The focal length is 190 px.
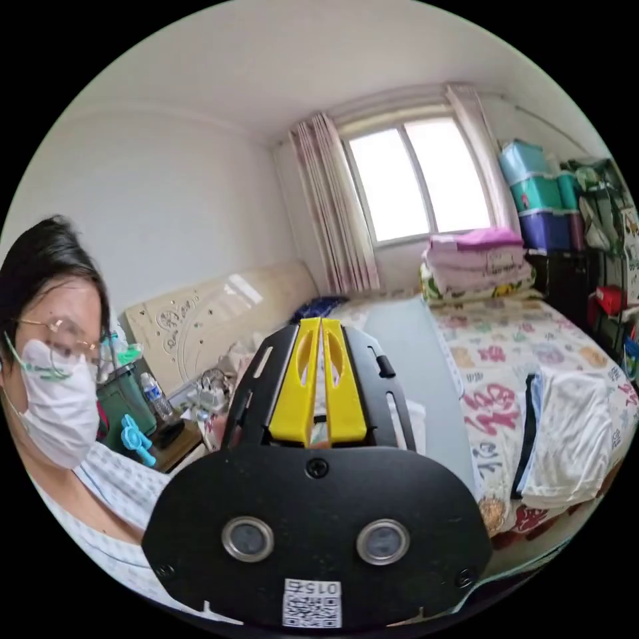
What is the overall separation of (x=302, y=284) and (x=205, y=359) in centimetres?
157.6

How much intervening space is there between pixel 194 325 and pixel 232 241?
954mm

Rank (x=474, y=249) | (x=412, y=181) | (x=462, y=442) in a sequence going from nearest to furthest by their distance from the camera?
(x=462, y=442) < (x=474, y=249) < (x=412, y=181)

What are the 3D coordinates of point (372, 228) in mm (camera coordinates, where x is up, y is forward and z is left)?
(1243, 2233, -713)

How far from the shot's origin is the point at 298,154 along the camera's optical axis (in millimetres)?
1886

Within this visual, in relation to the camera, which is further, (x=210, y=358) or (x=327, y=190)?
(x=327, y=190)

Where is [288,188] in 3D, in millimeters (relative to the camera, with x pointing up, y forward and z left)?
(1888, 2230, 416)

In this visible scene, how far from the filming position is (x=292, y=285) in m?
2.283

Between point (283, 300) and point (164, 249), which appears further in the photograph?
point (283, 300)

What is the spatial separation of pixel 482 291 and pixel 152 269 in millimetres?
2528

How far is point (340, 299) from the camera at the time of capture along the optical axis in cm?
232.9

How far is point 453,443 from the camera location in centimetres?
40.1

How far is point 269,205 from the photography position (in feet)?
6.901

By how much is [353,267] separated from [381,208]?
924mm

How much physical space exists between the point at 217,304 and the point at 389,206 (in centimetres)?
230.3

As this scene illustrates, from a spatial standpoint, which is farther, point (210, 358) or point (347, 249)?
point (347, 249)

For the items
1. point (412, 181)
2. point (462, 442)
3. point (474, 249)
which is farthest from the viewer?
point (412, 181)

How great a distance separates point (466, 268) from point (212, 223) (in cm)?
224.0

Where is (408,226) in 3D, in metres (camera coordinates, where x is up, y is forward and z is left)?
(1.229, 2.051, -1.148)

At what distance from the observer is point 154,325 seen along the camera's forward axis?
0.984 meters

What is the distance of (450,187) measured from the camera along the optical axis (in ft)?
5.152

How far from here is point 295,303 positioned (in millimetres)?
2226

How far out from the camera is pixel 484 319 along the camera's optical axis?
0.961 metres
